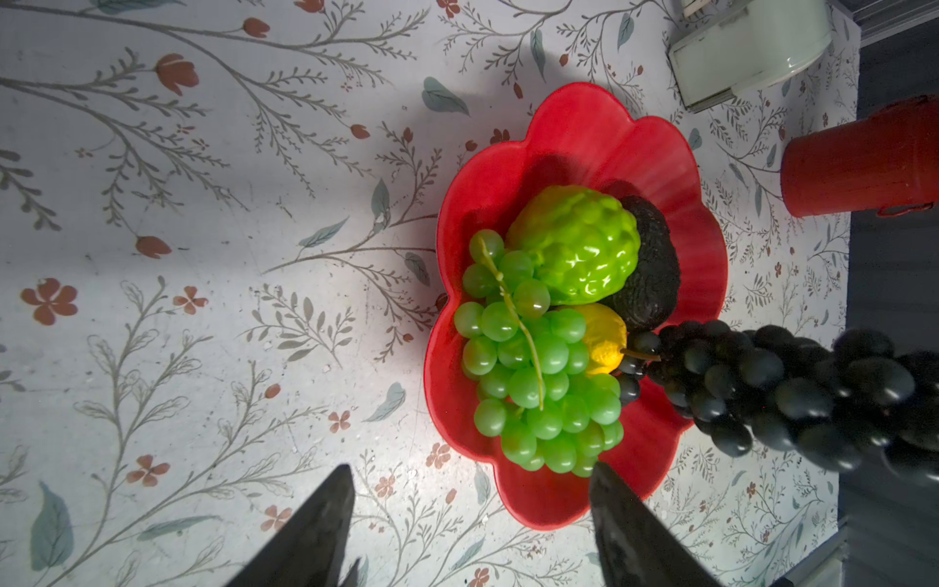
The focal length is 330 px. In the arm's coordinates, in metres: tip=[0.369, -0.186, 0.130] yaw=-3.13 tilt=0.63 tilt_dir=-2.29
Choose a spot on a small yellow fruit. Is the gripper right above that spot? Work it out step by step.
Small yellow fruit: at (604, 339)
Going straight down, the gripper lands at: (382, 382)
Gap right in the picture ≈ 0.122 m
Gap up in the picture ≈ 0.023 m
Picture right, in the arm's axes = (cos(yaw), sin(yaw)) = (cos(-3.13), sin(-3.13)) = (-1.000, -0.012)
Picture up, in the arm's axes = (-sin(yaw), cos(yaw)) = (0.012, -1.000)
Move = gap right · picture right + gap up · picture up = 0.122 · (-1.000, -0.012) + 0.023 · (0.012, -1.000) = (-0.122, -0.024) m
New position = tip + move = (0.369, -0.186) + (-0.122, -0.024) = (0.247, -0.210) m
Distance to move = √((-0.122)² + (-0.024)²) = 0.124 m
Lined up (within 0.02 m)? 0.124 ≥ 0.02, so no
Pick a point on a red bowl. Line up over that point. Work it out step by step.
Red bowl: at (585, 145)
Going straight down, the gripper lands at: (382, 382)
Gap right in the picture ≈ 0.126 m
Gap up in the picture ≈ 0.141 m
Picture right, in the arm's axes = (cos(yaw), sin(yaw)) = (cos(-3.13), sin(-3.13)) = (-1.000, -0.012)
Picture up, in the arm's axes = (-sin(yaw), cos(yaw)) = (0.012, -1.000)
Move = gap right · picture right + gap up · picture up = 0.126 · (-1.000, -0.012) + 0.141 · (0.012, -1.000) = (-0.124, -0.143) m
New position = tip + move = (0.369, -0.186) + (-0.124, -0.143) = (0.245, -0.329) m
Distance to move = √((-0.124)² + (-0.143)²) = 0.189 m
Already lined up (within 0.02 m)? 0.189 ≥ 0.02, so no
